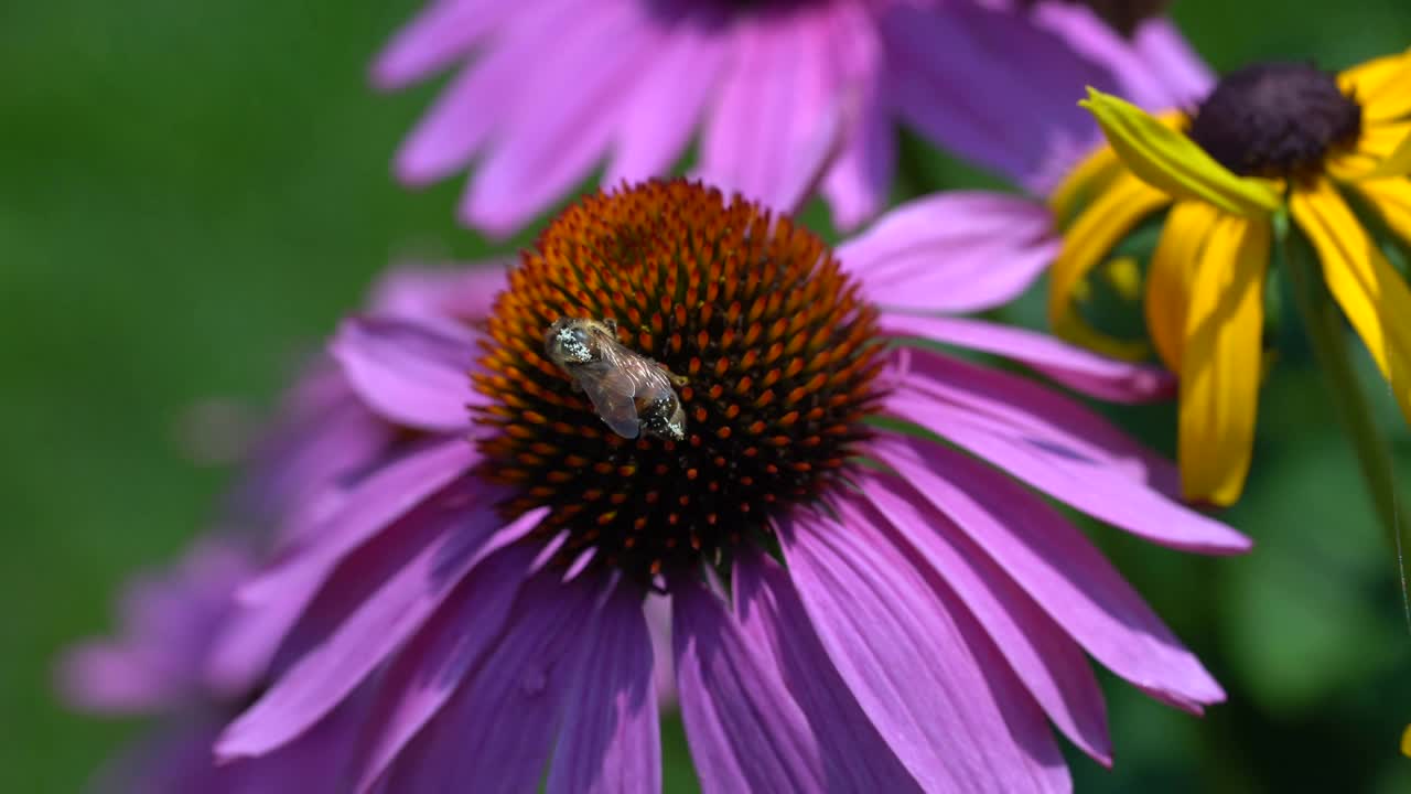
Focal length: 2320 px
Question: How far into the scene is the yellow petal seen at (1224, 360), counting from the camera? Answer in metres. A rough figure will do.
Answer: Approx. 0.18 metres.

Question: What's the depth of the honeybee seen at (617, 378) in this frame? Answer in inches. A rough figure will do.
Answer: Approx. 7 inches.

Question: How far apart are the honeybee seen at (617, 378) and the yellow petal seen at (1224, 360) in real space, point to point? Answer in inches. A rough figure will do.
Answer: Approx. 2 inches.

